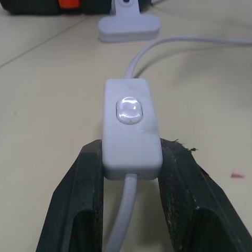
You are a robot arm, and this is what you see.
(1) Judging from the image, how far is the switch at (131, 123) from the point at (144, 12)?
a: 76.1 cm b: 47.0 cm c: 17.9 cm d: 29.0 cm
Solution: d
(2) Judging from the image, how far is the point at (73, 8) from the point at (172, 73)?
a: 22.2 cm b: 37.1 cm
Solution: a
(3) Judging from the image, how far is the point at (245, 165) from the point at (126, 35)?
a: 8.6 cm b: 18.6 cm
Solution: b
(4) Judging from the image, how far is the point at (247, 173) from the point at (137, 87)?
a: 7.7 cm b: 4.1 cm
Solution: a
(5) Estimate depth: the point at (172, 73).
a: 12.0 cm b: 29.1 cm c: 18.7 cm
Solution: c
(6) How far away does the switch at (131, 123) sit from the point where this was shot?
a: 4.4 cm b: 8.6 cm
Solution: b
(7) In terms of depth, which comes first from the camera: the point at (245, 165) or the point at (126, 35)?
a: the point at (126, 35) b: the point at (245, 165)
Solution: b
